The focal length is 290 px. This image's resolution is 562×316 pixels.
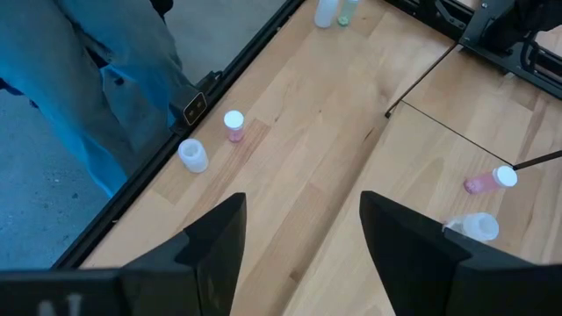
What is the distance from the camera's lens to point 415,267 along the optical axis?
0.074 metres

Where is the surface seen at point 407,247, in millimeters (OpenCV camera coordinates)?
(35, 25, 78)

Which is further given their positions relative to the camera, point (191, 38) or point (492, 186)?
point (191, 38)

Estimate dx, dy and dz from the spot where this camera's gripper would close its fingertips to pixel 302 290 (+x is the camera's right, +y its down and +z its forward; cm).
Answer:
(1.7, 14.4, 23.8)

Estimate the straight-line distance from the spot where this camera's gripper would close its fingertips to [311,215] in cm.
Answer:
32.2

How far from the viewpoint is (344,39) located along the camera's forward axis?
0.533 metres

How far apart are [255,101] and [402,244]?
0.417 m

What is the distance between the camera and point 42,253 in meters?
1.098

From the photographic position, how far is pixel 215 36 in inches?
56.22

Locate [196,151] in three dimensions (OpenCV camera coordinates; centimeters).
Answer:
(-11.1, -0.8, 38.1)

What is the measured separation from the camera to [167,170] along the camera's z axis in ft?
1.390

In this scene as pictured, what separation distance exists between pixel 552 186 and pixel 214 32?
1410 mm

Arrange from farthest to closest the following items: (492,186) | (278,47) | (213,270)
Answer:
1. (278,47)
2. (492,186)
3. (213,270)

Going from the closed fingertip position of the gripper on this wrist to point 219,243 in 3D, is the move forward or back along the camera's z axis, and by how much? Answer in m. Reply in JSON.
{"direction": "back", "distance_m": 0.040}

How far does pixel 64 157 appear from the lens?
1217 millimetres

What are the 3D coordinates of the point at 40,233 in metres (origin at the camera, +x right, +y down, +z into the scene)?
(-0.945, 0.300, 1.120)

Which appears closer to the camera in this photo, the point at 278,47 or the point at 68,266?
the point at 68,266

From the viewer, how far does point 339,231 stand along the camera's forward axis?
375 millimetres

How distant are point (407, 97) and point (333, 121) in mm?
149

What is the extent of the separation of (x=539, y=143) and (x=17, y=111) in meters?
1.808

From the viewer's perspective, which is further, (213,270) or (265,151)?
(265,151)

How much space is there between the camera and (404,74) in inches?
20.53

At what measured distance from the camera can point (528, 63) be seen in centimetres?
52.7

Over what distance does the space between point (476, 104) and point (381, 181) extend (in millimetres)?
275

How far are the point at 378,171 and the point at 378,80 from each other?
7.59 inches

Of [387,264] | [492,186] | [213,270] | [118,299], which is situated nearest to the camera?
[118,299]

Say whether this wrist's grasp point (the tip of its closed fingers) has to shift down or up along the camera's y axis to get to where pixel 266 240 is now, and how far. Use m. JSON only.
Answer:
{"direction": "down", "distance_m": 0.100}
